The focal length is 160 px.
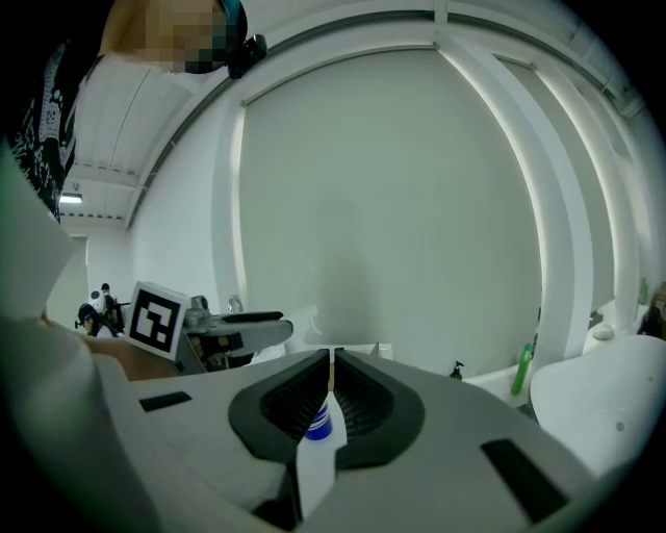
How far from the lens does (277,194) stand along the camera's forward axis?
0.749m

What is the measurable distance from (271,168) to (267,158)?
80mm

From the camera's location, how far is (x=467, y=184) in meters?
0.495

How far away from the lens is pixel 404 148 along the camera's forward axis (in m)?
0.561

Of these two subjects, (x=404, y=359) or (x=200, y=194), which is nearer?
(x=404, y=359)

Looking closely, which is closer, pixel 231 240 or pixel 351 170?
pixel 351 170

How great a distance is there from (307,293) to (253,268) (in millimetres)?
356

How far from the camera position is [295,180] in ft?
2.348

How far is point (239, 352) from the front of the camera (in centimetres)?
14.9

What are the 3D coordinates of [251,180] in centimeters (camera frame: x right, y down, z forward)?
(-49.2, -51.3, 79.9)

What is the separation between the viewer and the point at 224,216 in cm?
75.2

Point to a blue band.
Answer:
(319, 425)

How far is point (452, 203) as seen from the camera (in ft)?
1.721

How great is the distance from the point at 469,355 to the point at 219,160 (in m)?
1.665

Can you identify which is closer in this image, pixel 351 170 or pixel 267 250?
pixel 351 170

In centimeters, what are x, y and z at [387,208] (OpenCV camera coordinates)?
(21.8, -23.9, 60.3)

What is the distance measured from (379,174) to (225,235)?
83.9 centimetres

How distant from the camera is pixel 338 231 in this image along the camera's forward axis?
0.667 meters
